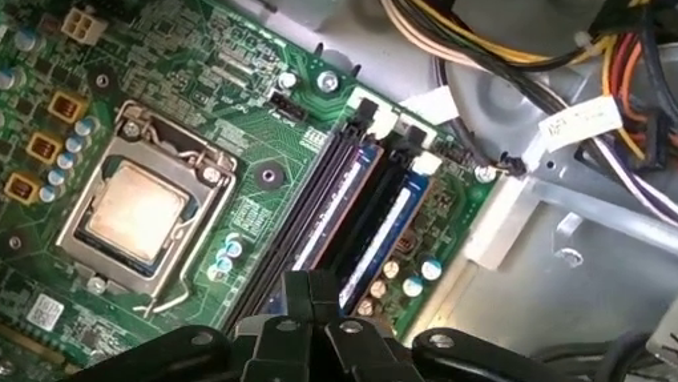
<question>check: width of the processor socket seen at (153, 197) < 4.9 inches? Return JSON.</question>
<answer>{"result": true}</answer>
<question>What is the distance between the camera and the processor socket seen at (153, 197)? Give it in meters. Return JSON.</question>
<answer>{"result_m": 0.204}</answer>
